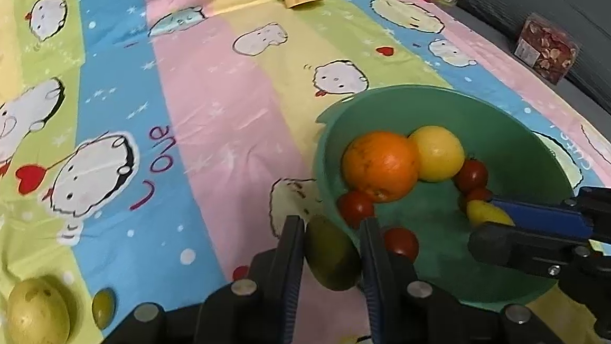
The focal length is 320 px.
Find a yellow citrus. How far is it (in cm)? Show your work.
Pixel: (439, 146)
Opposite edges: (432, 125), (445, 179)
Span in the image = sqrt((445 - 432)**2 + (179 - 125)**2) = 56 px
Actual span ~ 5.1 cm
Depth = focal length * actual span / span in the image = 320 * 5.1 / 56 = 29.1 cm
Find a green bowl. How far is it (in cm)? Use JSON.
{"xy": [524, 170], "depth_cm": 26.4}
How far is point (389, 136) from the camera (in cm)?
25.2
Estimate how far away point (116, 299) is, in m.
0.188
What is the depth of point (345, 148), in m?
0.258
